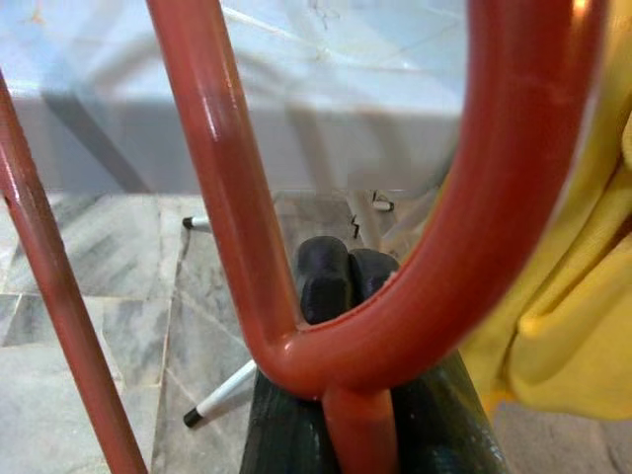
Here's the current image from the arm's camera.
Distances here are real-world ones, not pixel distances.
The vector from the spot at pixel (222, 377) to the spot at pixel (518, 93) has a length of 83.3 centimetres.
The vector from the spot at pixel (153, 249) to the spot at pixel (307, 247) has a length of 93.6 centimetres.
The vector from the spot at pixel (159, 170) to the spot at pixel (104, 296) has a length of 81.9 centimetres.
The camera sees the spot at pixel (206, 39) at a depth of 6.0 centimetres.
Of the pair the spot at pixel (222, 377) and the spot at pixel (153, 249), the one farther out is the spot at pixel (153, 249).
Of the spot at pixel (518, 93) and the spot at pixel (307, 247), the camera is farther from the spot at pixel (307, 247).
